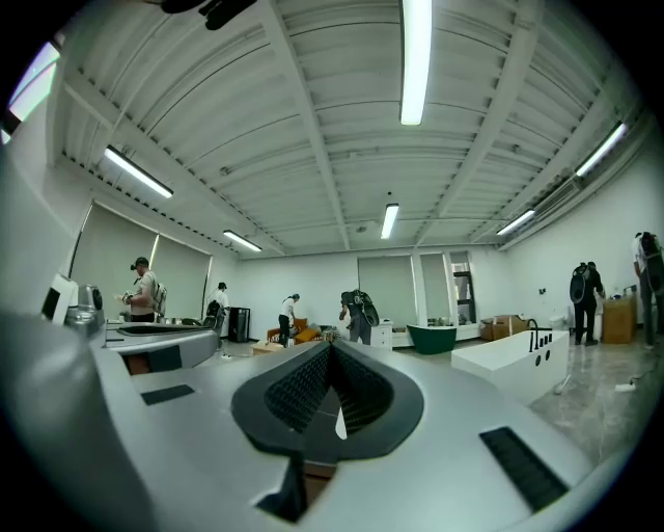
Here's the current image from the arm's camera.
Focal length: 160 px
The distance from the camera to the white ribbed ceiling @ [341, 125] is 1.31m.
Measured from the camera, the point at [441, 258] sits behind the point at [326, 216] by 1.06m.
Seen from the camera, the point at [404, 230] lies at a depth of 3.60m.
